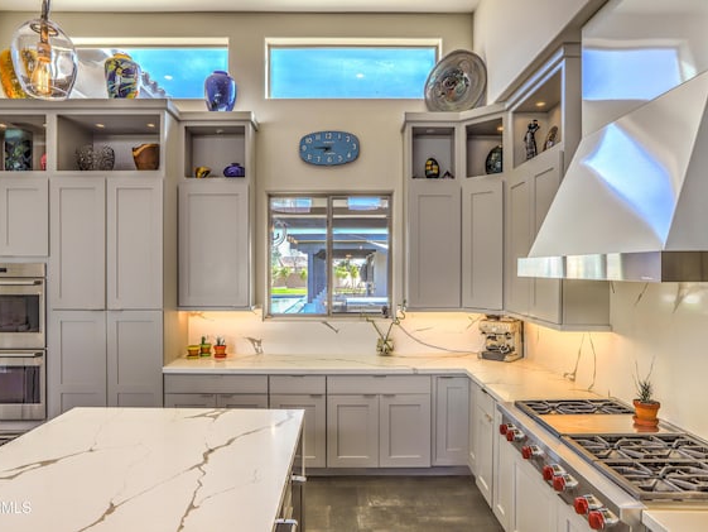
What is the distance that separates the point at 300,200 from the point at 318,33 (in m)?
1.51

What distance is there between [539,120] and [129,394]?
3.64m

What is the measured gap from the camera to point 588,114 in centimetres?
232

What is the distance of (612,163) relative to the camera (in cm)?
184

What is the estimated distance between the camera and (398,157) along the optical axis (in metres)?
4.05

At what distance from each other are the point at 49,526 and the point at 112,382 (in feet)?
7.36

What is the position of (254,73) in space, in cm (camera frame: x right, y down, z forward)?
(-90, -172, 405)

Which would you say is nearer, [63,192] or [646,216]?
[646,216]

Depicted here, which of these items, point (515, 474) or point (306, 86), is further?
point (306, 86)

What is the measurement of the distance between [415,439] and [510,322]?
121 cm

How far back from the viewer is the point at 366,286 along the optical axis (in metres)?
4.19

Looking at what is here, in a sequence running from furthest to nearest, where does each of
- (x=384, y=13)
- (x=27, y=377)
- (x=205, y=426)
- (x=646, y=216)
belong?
1. (x=384, y=13)
2. (x=27, y=377)
3. (x=205, y=426)
4. (x=646, y=216)

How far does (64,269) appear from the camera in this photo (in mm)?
3361

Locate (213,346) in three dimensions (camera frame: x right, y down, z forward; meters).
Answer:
(-1.21, 0.70, 3.88)

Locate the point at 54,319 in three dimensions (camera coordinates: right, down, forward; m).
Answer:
(-2.25, 0.40, 3.36)

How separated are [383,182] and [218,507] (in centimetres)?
311

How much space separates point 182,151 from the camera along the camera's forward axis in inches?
146

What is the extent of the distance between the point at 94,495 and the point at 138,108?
2828 mm

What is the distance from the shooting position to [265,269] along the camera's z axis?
4052mm

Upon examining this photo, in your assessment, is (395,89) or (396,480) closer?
(396,480)

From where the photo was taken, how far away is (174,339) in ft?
12.0

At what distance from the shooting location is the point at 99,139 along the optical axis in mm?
3862

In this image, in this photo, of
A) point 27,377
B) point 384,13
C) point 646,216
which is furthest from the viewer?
point 384,13
